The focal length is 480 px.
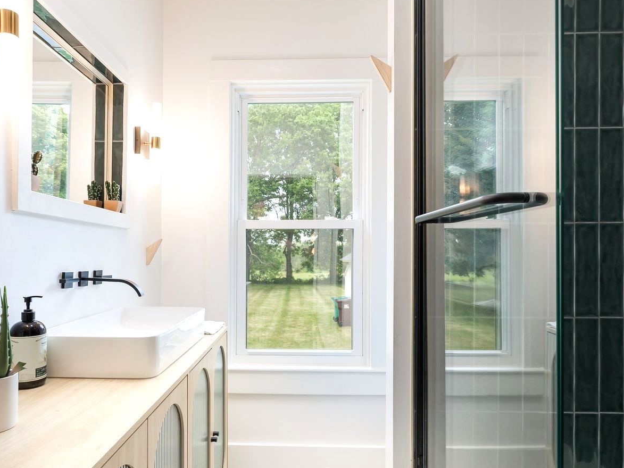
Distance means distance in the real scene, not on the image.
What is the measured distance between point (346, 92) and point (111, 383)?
1.96 m

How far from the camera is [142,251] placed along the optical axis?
222 centimetres

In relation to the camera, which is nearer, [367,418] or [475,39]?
[475,39]

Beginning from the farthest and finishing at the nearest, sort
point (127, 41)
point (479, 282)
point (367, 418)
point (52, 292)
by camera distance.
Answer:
point (367, 418) > point (127, 41) > point (52, 292) > point (479, 282)

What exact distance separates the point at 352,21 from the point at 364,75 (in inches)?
11.5

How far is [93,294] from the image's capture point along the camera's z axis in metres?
1.72

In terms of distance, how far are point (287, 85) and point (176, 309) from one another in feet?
4.45

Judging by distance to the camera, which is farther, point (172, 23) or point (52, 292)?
point (172, 23)

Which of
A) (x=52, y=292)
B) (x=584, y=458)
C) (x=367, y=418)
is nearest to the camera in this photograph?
(x=52, y=292)

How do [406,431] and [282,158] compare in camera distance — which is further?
[282,158]

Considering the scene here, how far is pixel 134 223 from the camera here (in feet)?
6.91

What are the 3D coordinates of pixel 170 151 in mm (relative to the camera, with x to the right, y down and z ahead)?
(-745, -429, 2519)

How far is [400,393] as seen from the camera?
5.22ft

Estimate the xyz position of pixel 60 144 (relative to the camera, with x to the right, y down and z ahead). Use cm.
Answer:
(-80, -28, 150)

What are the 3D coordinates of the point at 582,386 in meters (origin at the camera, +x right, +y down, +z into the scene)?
(0.93, 0.54, 1.72)

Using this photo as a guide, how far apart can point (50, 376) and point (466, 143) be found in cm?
123

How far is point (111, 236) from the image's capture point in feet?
6.16

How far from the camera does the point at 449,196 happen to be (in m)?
1.33

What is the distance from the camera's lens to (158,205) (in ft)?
8.01

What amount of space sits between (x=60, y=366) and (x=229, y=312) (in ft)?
4.19

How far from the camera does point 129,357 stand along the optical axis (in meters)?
1.21

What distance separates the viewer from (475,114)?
1170 mm

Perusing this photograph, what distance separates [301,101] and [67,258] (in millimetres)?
1566
